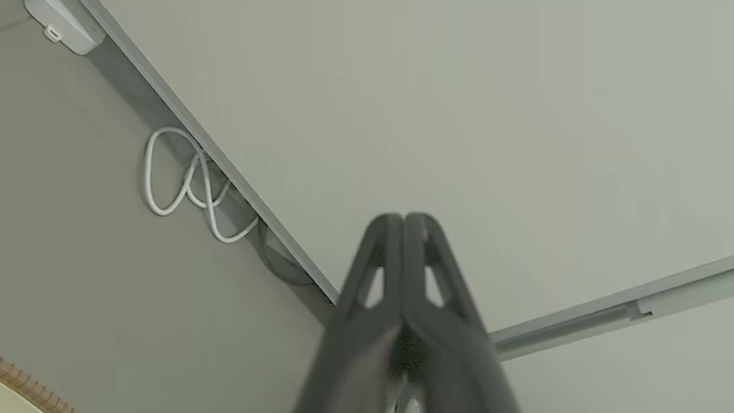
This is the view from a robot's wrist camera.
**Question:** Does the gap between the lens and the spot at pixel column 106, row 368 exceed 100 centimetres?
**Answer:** Nope.

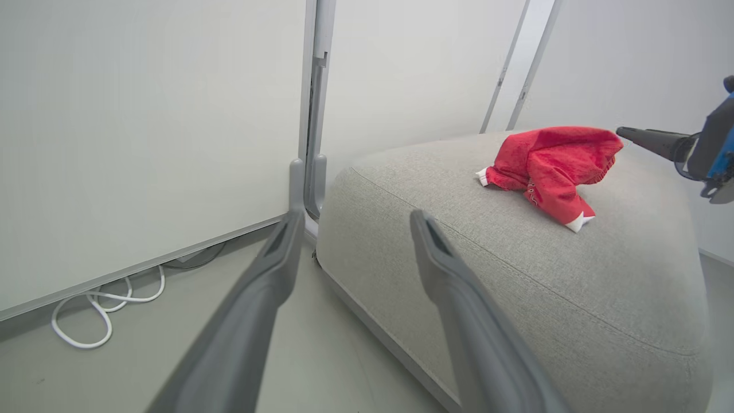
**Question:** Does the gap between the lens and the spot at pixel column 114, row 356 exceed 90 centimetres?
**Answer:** Nope.

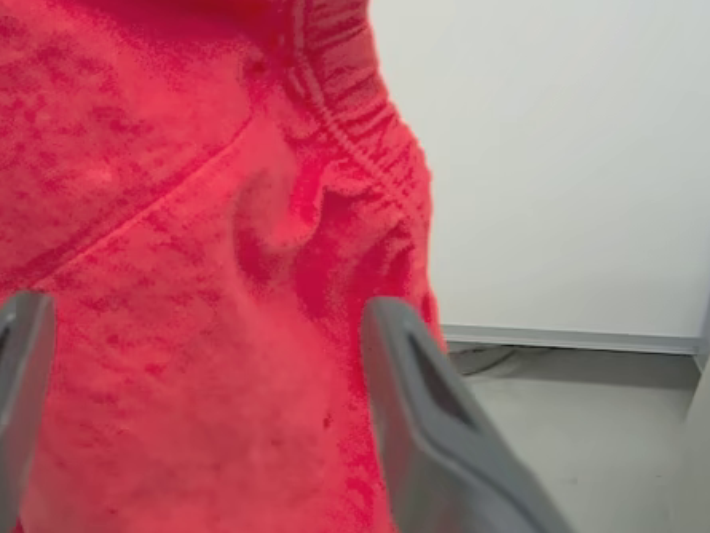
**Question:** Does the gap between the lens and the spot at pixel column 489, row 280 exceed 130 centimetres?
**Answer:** Nope.

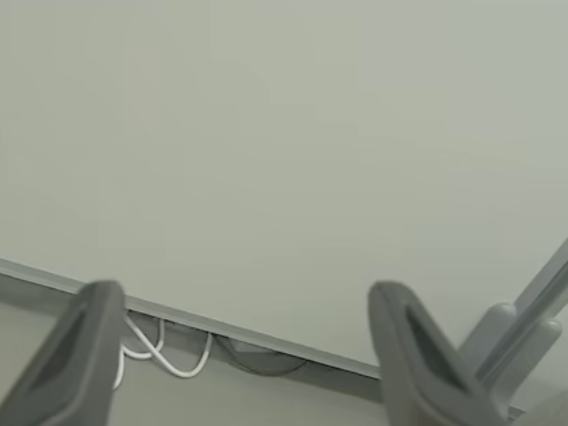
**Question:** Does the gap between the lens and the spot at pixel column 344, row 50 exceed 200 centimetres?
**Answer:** Nope.

